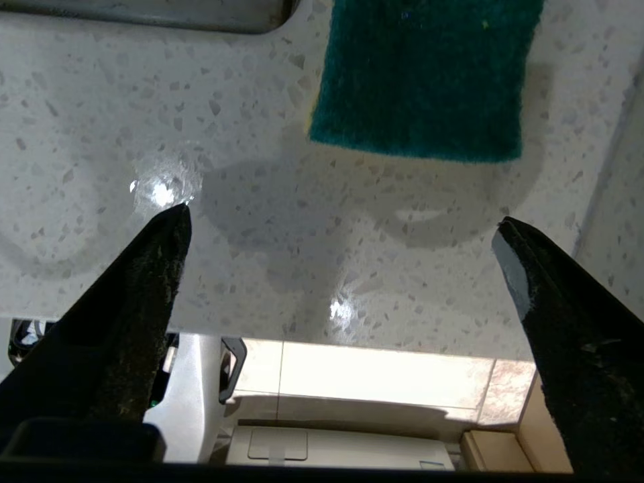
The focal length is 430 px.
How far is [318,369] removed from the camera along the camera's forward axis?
1.159 metres

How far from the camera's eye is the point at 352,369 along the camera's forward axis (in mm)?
1163

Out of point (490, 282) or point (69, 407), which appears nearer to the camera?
point (69, 407)

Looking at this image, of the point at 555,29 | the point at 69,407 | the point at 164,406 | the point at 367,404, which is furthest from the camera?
the point at 367,404

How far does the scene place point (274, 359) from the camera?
1.153 meters

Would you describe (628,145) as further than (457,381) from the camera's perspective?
No

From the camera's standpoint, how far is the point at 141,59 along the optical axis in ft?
0.415

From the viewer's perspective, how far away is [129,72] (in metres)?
0.128

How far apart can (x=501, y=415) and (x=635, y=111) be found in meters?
1.290

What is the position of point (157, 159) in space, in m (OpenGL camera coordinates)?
(-0.053, 0.026, -0.137)

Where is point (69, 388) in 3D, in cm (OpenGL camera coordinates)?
(-4.1, -2.4, -6.7)

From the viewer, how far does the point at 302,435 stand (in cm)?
116.2

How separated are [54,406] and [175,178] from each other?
88 mm

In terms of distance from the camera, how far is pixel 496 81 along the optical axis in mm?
121

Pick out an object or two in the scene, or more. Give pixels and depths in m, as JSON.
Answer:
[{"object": "sponge", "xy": [424, 81], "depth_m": 0.119}]

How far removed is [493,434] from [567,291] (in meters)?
1.282

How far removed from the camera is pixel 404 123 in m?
0.122

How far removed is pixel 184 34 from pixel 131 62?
0.018 metres
